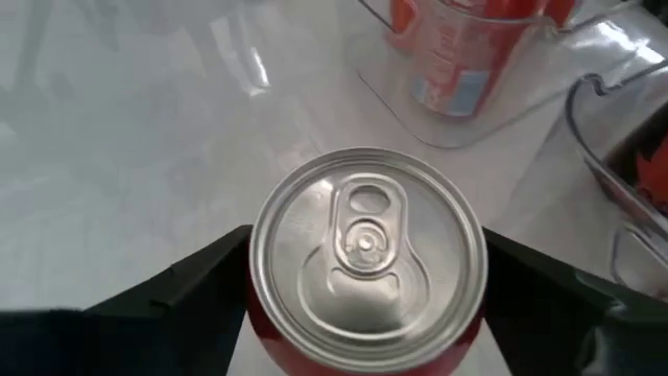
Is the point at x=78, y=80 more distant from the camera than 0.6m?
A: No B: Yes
A
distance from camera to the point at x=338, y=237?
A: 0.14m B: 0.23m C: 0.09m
C
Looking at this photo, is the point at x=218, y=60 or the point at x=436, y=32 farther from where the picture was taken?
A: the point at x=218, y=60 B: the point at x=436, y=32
A
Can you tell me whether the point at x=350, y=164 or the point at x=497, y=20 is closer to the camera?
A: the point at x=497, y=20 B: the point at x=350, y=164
B
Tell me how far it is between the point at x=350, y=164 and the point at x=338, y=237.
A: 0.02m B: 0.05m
A
